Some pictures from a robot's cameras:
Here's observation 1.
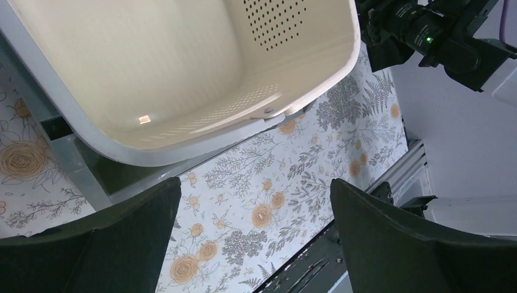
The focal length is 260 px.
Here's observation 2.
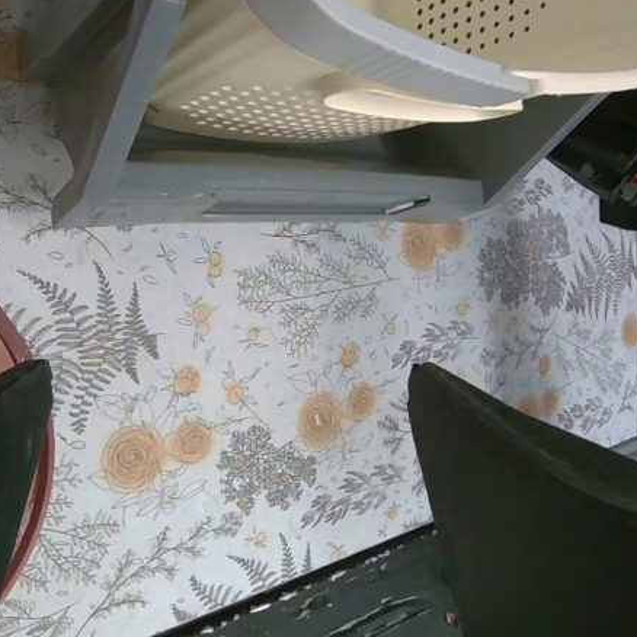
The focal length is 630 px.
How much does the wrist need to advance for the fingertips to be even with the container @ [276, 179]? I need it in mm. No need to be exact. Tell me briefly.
180 mm along the approach axis.
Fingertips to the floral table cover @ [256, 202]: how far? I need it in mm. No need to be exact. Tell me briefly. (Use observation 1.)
roughly 304 mm
